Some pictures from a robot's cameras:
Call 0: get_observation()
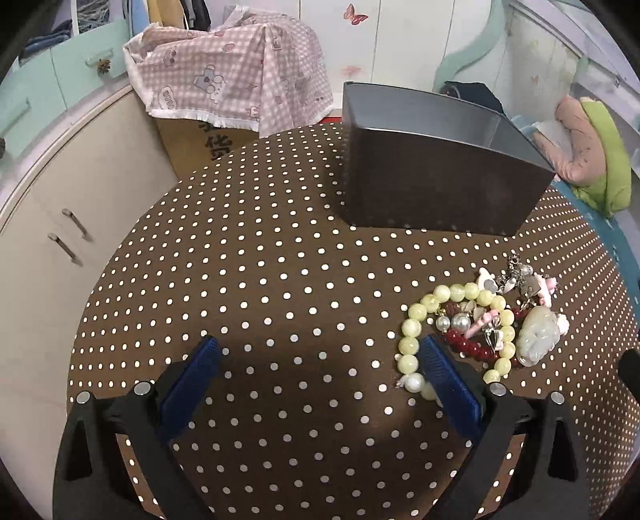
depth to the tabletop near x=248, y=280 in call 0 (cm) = 13.5
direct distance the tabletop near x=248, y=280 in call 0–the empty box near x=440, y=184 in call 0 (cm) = 12.2
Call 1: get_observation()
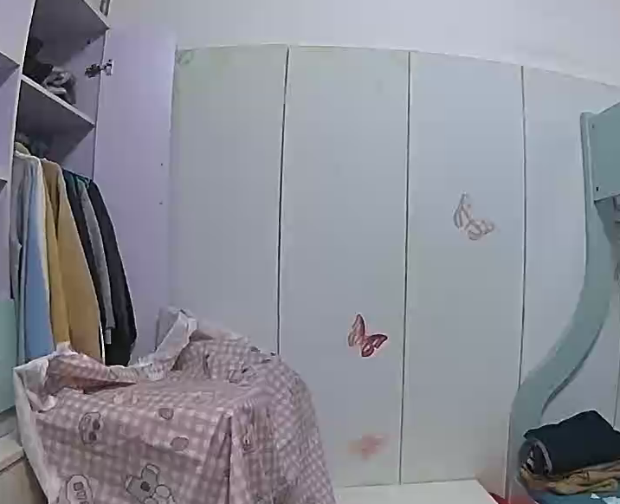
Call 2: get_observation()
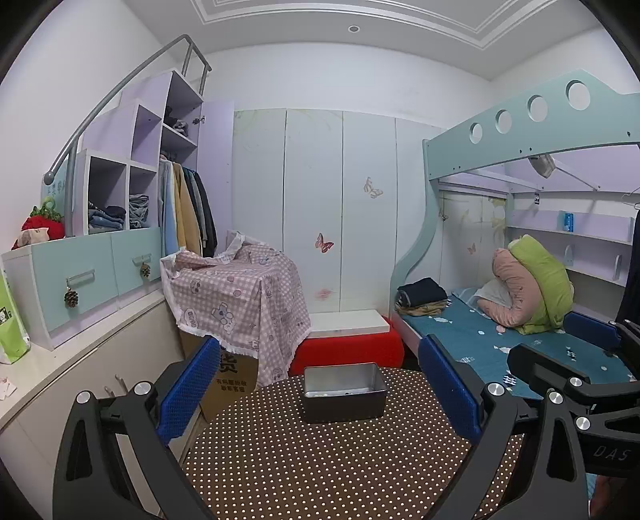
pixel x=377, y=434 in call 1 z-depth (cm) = 166.9
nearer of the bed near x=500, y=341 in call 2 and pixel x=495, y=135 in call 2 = pixel x=495, y=135 in call 2
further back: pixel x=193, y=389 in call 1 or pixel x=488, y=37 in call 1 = pixel x=488, y=37 in call 1
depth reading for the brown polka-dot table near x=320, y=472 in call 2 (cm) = 27.2
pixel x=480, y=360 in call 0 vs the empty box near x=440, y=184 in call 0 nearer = pixel x=480, y=360 in call 0
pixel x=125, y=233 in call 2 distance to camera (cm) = 74.2
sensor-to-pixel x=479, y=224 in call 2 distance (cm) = 176.2
